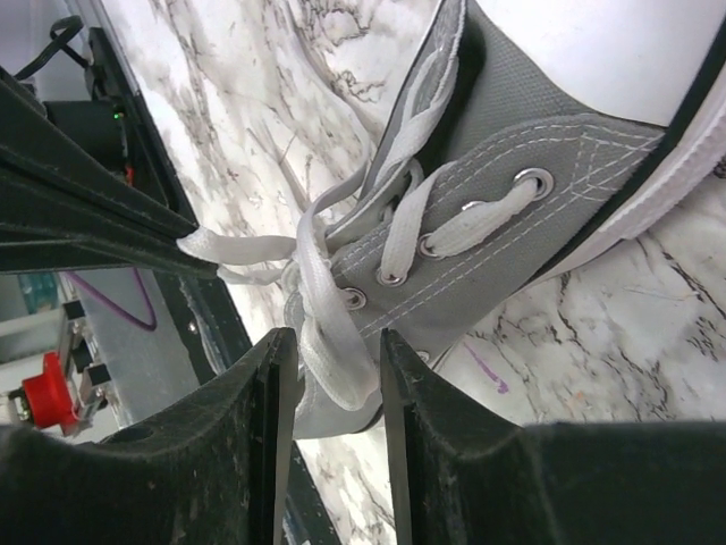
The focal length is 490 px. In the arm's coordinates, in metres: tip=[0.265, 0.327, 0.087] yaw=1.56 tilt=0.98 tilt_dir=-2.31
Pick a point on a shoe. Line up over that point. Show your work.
Shoe: pixel (576, 105)
Where the gripper would land: (347, 334)
Offset right in the image ≈ 0.053 m
Offset up in the image ≈ 0.065 m
Image right, in the arm's axes = (cos(yaw), sin(yaw)) = (cos(1.56), sin(1.56)) = (0.011, 1.000)
Image up, in the arm's axes = (-sin(yaw), cos(yaw)) = (-1.000, 0.011)
Move = offset right × image right + offset up × image up = 0.053 × (0.011, 1.000) + 0.065 × (-1.000, 0.011) = (-0.064, 0.054) m
New position = tip + move = (0.265, 0.327) + (-0.064, 0.054) = (0.201, 0.381) m
Length of the move = √((-0.064)² + 0.054²) = 0.084 m
Lined up before moving (within 0.02 m)? 0.084 ≥ 0.02, so no
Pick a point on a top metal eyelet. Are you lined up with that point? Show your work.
Top metal eyelet: pixel (540, 175)
Where the gripper would land: (347, 334)
Offset right in the image ≈ 0.046 m
Offset up in the image ≈ 0.049 m
Image right, in the arm's axes = (cos(yaw), sin(yaw)) = (cos(1.56), sin(1.56)) = (0.011, 1.000)
Image up, in the arm's axes = (-sin(yaw), cos(yaw)) = (-1.000, 0.011)
Move = offset right × image right + offset up × image up = 0.046 × (0.011, 1.000) + 0.049 × (-1.000, 0.011) = (-0.048, 0.047) m
New position = tip + move = (0.265, 0.327) + (-0.048, 0.047) = (0.217, 0.374) m
Length of the move = √((-0.048)² + 0.047²) = 0.067 m
Lined up (within 0.02 m)? 0.067 ≥ 0.02, so no
